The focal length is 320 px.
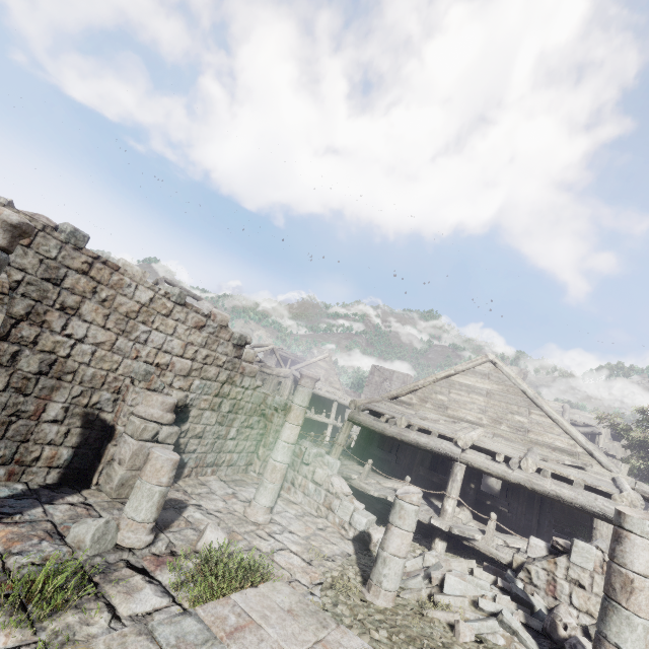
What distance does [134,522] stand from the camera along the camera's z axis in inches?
215

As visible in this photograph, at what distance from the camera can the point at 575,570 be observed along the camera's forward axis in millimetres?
6879

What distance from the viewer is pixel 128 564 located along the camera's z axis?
4980 mm

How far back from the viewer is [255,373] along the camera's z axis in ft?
35.4

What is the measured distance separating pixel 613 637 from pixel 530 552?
328 centimetres

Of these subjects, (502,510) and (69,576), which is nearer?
(69,576)

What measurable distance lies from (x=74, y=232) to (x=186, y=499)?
6.56 metres

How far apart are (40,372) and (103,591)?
4142 millimetres

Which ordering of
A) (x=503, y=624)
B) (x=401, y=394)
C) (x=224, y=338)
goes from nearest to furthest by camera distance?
(x=503, y=624) → (x=224, y=338) → (x=401, y=394)

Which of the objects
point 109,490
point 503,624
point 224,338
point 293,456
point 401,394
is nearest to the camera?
point 503,624

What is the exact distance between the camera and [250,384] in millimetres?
10781

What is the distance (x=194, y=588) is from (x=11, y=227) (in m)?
5.57

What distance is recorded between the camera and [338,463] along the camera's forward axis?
35.8 feet

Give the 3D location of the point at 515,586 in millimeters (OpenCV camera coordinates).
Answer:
(4089, 5607, 6941)

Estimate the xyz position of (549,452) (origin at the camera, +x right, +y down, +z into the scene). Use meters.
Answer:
(7.91, 4.52, 11.42)

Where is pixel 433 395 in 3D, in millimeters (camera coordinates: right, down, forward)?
(4850, 3181, 14438)

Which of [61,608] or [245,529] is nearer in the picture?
[61,608]

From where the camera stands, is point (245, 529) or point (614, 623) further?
point (245, 529)

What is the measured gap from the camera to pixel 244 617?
4281 millimetres

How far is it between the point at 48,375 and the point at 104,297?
6.02 feet

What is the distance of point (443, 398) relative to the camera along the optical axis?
1416cm

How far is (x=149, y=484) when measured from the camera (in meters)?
5.62

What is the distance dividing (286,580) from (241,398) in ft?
17.8
